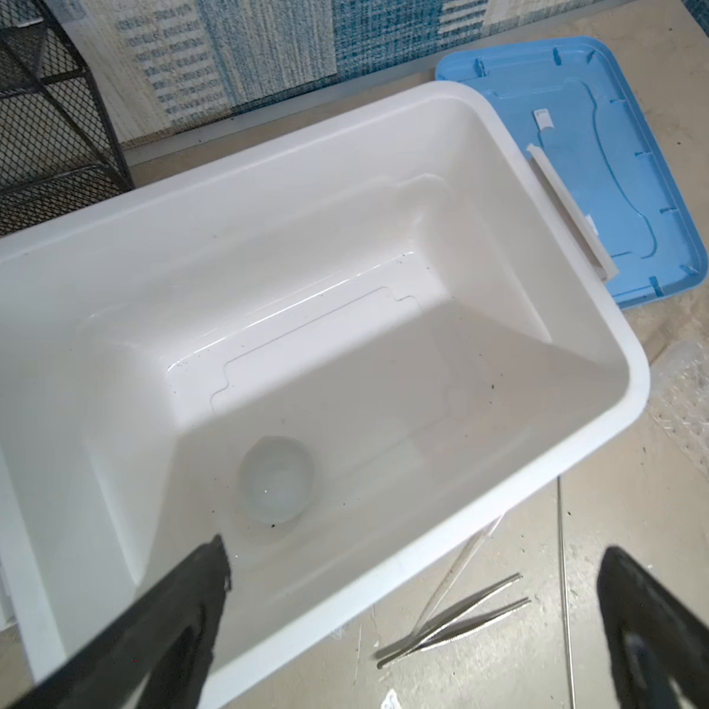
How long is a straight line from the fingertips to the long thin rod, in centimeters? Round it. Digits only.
34

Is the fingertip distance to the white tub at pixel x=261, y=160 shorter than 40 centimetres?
Yep

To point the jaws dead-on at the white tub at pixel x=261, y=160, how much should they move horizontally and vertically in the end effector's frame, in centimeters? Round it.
left 9, up 7

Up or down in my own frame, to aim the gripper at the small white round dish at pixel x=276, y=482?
down

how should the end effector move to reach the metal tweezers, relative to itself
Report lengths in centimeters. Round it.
right 4, down 26, forward 14

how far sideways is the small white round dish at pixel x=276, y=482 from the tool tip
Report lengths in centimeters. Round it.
left 12

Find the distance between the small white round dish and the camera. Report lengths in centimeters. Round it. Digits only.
35

